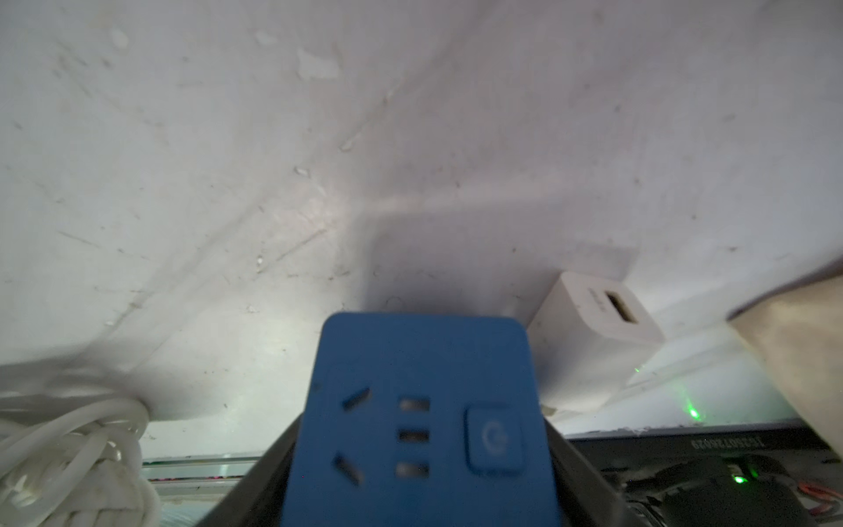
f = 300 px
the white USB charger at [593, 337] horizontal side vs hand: right
